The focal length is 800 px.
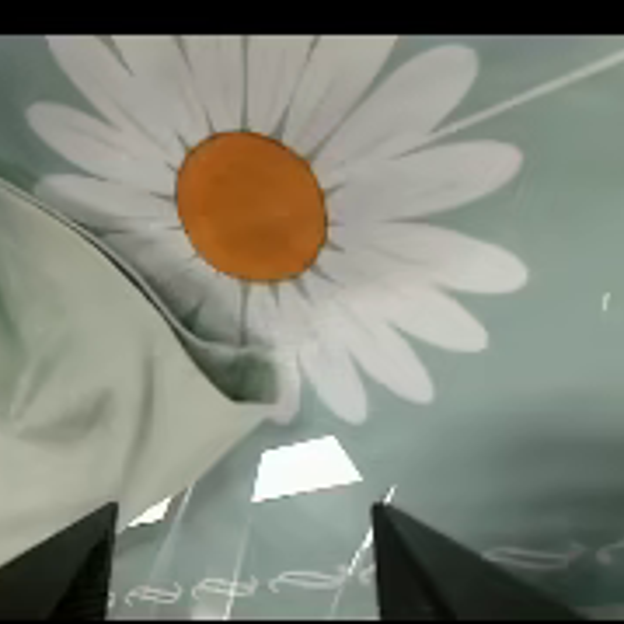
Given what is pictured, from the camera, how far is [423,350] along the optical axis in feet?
0.617

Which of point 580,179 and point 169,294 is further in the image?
point 169,294

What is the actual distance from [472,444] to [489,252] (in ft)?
0.168

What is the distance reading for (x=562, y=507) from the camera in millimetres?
198

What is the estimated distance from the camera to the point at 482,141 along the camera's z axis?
16.1 centimetres

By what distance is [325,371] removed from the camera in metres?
0.200

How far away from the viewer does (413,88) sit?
0.527 ft

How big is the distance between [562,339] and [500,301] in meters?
0.016

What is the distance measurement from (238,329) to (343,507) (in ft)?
0.199

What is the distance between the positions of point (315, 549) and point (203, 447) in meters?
0.046

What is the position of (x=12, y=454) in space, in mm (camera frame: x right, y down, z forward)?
(-101, 48, 260)

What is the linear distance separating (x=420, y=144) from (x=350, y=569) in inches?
5.17

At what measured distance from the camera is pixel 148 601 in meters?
0.280

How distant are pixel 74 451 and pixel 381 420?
0.348 ft

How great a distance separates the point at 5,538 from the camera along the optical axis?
0.942 ft

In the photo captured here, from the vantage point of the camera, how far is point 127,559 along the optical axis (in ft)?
0.888

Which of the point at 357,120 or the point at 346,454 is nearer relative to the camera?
the point at 357,120

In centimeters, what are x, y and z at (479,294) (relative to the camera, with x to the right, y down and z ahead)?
(3.6, -0.4, 17.7)

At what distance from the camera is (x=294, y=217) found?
0.595 ft

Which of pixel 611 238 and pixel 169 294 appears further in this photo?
pixel 169 294

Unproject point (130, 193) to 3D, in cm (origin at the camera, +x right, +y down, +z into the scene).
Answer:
(-4.4, -2.9, 19.3)
